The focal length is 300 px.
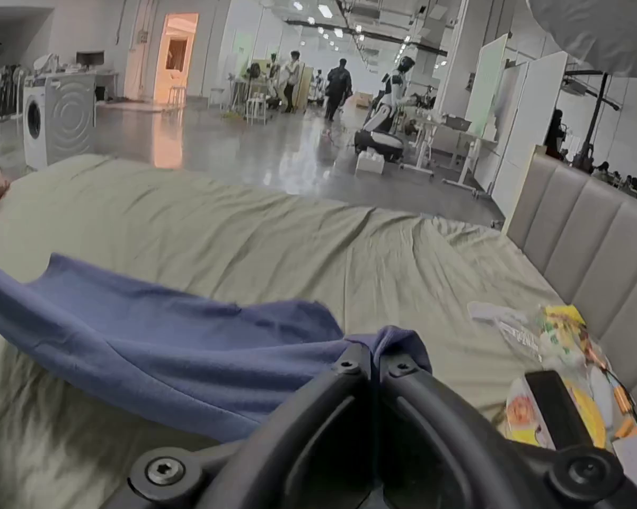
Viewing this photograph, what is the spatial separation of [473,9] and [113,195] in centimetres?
636.1

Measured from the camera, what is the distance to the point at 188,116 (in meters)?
5.141

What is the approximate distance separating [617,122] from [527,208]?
29.642ft

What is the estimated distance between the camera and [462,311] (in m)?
0.605

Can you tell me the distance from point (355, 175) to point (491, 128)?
1.818 metres

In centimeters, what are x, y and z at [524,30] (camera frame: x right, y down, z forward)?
(425.9, -483.8, 414.0)

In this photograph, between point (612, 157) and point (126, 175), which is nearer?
point (126, 175)

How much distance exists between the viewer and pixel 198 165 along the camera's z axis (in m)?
2.902

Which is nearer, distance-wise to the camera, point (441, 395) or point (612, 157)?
point (441, 395)

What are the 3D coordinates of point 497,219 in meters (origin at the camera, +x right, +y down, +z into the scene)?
(1.788, -0.322, 2.633)

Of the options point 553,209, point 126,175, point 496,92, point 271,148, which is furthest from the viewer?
point 271,148

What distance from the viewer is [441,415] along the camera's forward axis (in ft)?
0.213

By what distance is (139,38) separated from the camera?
518.0 centimetres

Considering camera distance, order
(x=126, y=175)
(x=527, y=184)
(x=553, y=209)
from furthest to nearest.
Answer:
1. (x=126, y=175)
2. (x=527, y=184)
3. (x=553, y=209)

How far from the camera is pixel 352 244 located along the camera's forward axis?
81.2 centimetres

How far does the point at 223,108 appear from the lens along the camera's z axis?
6060 millimetres

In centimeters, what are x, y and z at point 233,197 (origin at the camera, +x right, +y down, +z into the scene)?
(-28.8, -18.4, 97.6)

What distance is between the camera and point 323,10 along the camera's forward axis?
19.089 feet

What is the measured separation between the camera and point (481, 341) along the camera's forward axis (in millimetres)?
525

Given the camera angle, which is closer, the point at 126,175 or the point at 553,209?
the point at 553,209

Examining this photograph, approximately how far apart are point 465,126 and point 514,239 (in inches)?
116.44

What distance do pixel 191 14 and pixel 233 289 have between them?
7856 mm

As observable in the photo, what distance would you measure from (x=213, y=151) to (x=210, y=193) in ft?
9.311
